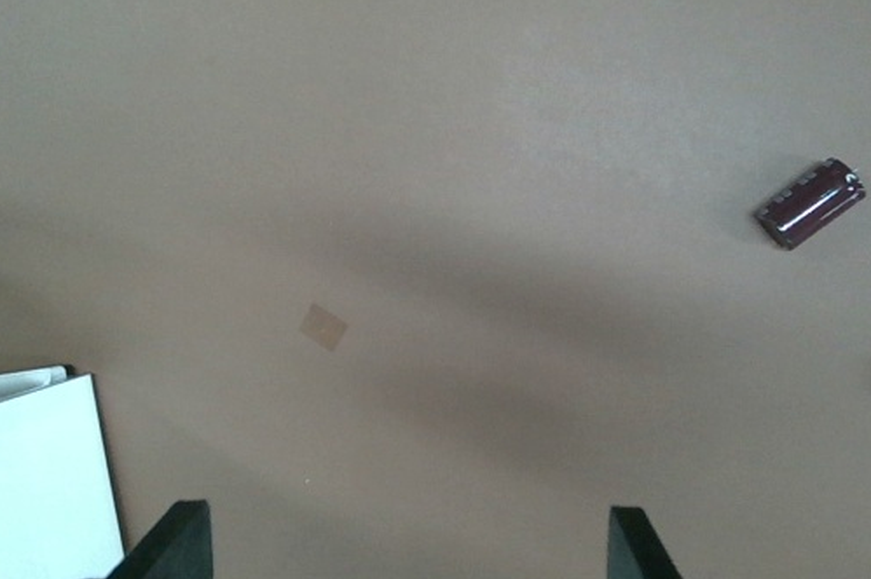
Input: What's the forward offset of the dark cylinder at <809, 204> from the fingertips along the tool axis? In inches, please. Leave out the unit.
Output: 8.8
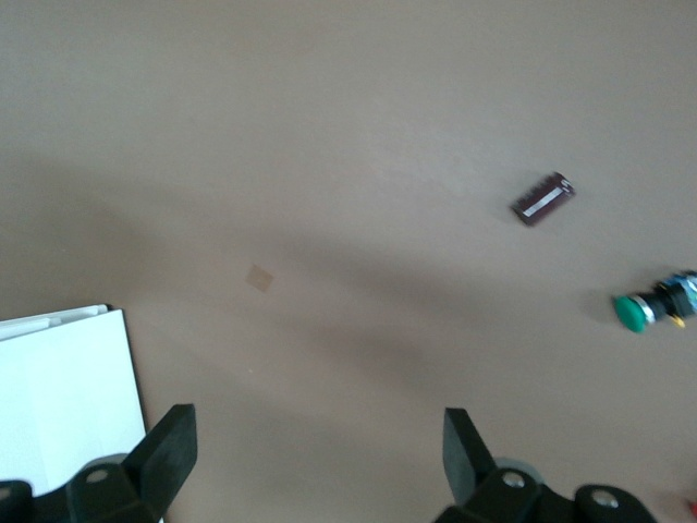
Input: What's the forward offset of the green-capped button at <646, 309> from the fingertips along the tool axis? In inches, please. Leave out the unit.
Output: 9.1
